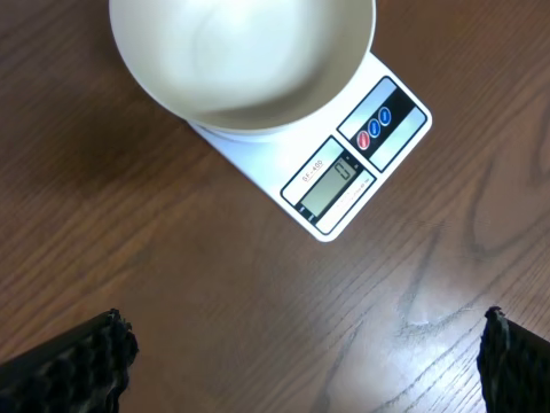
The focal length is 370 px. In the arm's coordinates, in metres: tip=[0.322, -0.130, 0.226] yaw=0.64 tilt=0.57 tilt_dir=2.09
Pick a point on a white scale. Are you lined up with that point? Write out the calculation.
White scale: pixel (321, 164)
Spot straight below the gripper: (287, 273)
Offset right in the image: about 0.027 m
Offset up in the image: about 0.093 m
Image right, in the arm's axes = (cos(yaw), sin(yaw)) = (cos(0.64), sin(0.64)) = (0.802, 0.597)
Image up, in the arm's axes = (-sin(yaw), cos(yaw)) = (-0.597, 0.802)
Move = offset right * image right + offset up * image up = 0.027 * (0.802, 0.597) + 0.093 * (-0.597, 0.802) = (-0.034, 0.091) m
New position = tip + move = (0.322, -0.130) + (-0.034, 0.091) = (0.288, -0.039) m
Distance to move = sqrt((-0.034)^2 + 0.091^2) = 0.097 m
Lined up (within 0.02 m)? 0.097 >= 0.02, so no
